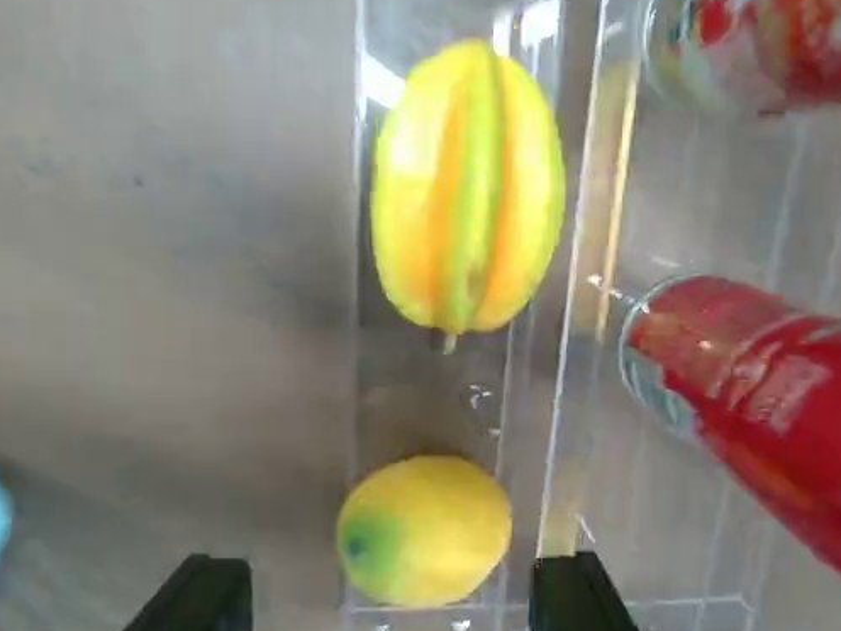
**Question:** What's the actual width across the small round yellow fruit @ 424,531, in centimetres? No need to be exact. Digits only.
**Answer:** 7

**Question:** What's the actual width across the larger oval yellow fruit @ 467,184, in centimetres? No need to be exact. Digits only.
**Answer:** 7

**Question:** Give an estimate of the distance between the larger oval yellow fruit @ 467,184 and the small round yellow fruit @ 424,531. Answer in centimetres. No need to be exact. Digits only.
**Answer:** 13

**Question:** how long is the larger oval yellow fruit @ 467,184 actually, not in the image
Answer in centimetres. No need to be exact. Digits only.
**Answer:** 10

